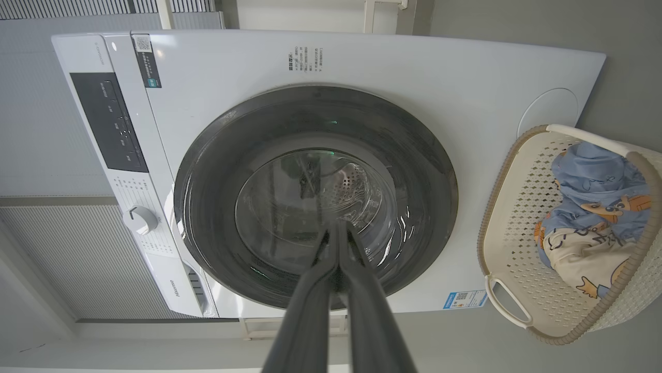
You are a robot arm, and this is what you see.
[request] Tell me the distance from the viewpoint to the clothes at pixel x=589, y=176.
[A] 0.507 m [B] 0.185 m [C] 0.306 m
[reply] [C]
[request] Tell me the distance from the viewpoint to the spot at x=273, y=80.
[A] 0.587 m [B] 0.343 m
[reply] [B]
[request] Tell me the distance from the viewpoint to the door at pixel x=206, y=206.
[A] 0.768 m [B] 1.455 m [C] 2.758 m [D] 0.405 m
[reply] [D]
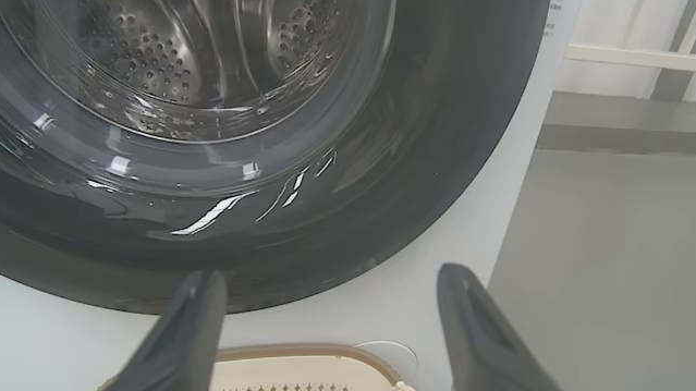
[request] Tell me the distance from the viewpoint to the steel drum at pixel x=160, y=26.
[A] 0.231 m [B] 0.397 m [C] 0.683 m
[reply] [B]
[request] Tell me the distance from the viewpoint to the spot at x=180, y=175.
[A] 0.432 m [B] 1.944 m [C] 0.916 m
[reply] [A]
[request] Tell me the distance from the viewpoint to the spot at x=431, y=82.
[A] 0.178 m [B] 0.373 m
[reply] [B]
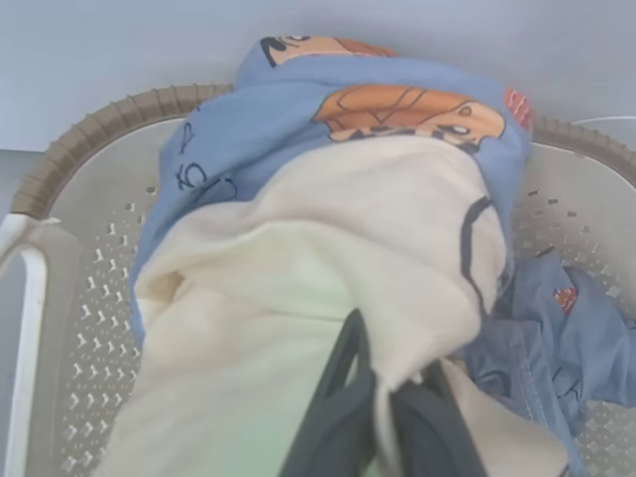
[request] Tell me the distance from the viewpoint to the spot at x=527, y=346.
[A] 0.098 m [B] 0.470 m [C] 0.045 m [D] 0.215 m
[reply] [D]
[request] Tell me the distance from the viewpoint to the spot at x=619, y=320.
[A] 0.212 m [B] 0.418 m [C] 0.108 m
[reply] [A]
[request] Tell me the distance from the viewpoint to the spot at x=555, y=160.
[A] 0.230 m [B] 0.124 m
[reply] [A]
